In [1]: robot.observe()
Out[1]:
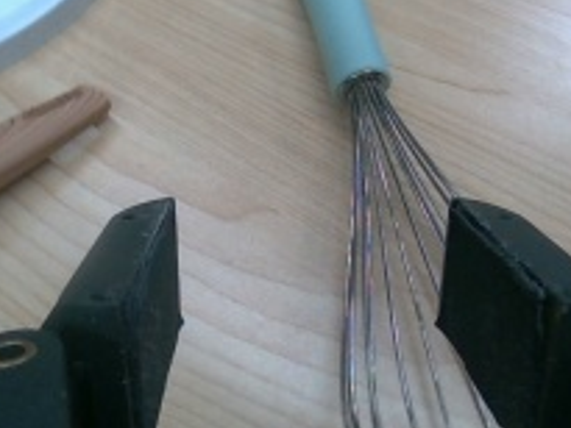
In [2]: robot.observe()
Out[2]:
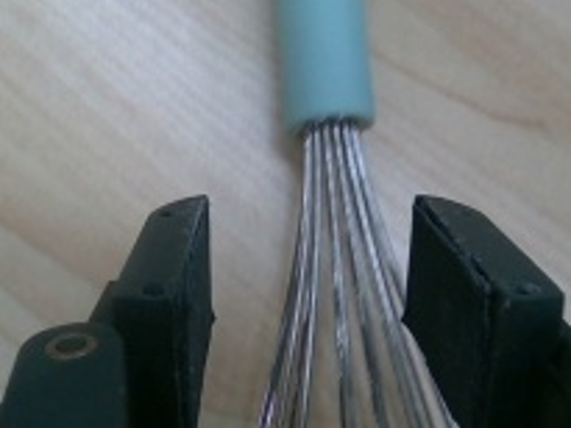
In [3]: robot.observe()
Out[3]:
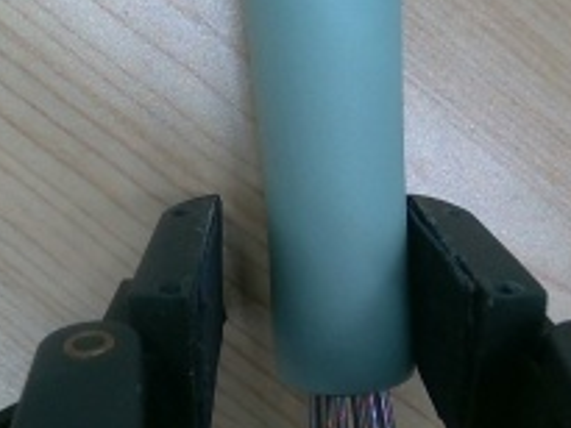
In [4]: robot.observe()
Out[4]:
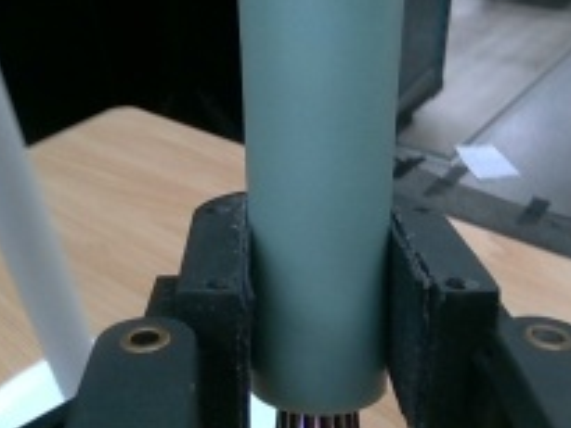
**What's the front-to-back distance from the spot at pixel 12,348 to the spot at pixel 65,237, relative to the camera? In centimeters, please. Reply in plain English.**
Estimated 10.0 cm.

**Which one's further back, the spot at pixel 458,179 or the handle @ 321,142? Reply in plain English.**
The spot at pixel 458,179 is the more distant one.

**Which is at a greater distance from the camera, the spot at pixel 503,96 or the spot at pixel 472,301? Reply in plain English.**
That would be the spot at pixel 503,96.

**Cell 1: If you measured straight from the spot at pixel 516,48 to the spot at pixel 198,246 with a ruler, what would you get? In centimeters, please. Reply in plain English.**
Around 15.6 cm, point to point.

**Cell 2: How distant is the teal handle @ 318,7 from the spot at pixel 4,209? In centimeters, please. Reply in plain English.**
Just about 9.3 cm.

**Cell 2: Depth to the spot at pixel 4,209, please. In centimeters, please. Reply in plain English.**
It's about 15.3 cm away.

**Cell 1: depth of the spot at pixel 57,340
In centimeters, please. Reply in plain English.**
Roughly 7.0 cm.

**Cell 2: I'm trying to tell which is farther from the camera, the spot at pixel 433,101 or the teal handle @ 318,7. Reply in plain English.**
The more distant is the spot at pixel 433,101.

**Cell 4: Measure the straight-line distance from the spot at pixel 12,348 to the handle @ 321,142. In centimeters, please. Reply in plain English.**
Straight line: 37.1 cm.

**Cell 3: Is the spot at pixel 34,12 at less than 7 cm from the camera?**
Nope

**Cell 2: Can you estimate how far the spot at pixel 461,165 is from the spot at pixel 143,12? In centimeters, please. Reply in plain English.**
Approximately 9.5 cm.

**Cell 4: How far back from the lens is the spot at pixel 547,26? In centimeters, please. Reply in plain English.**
The spot at pixel 547,26 sits about 274.3 cm away.

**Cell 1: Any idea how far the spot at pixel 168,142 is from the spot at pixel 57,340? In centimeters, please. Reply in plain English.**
16.0 cm

